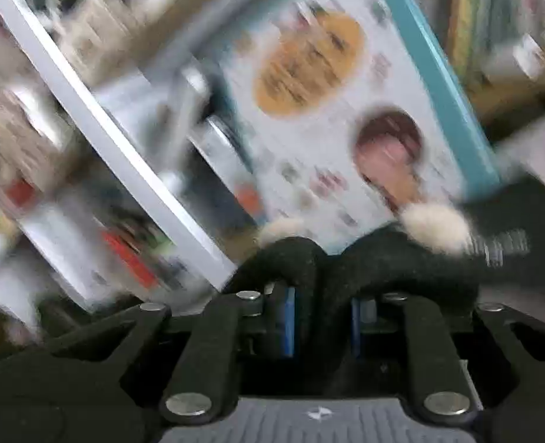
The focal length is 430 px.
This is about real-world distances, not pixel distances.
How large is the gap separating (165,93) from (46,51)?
23.9 centimetres

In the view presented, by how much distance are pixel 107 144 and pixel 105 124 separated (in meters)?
0.025

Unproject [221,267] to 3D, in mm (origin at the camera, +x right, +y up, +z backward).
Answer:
(-65, -59, -563)

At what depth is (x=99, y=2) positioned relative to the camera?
44.8 cm

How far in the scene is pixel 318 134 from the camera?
41.2 cm

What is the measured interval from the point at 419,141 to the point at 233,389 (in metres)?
0.322

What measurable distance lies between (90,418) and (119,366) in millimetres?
13

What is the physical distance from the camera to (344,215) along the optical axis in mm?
404

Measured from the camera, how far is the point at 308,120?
1.370ft

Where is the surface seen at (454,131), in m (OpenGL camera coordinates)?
(0.145, 0.071, -0.326)

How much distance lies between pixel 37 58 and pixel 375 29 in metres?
0.421

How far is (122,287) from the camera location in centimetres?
74.8

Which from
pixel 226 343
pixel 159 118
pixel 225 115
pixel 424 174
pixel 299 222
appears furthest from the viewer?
pixel 159 118

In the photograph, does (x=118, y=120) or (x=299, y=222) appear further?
(x=118, y=120)

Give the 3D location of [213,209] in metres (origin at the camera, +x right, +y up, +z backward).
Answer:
(-0.082, 0.016, -0.616)

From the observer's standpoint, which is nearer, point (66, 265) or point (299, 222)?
point (299, 222)

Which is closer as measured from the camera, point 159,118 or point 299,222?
point 299,222

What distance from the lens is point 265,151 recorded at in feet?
1.505

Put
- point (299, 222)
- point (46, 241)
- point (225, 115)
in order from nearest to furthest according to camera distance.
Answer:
point (299, 222) < point (225, 115) < point (46, 241)

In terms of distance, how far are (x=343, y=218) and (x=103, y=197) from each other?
0.728 m

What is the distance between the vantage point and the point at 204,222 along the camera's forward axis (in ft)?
1.929

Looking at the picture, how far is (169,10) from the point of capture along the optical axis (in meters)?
0.428

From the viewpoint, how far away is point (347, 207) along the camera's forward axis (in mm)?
402
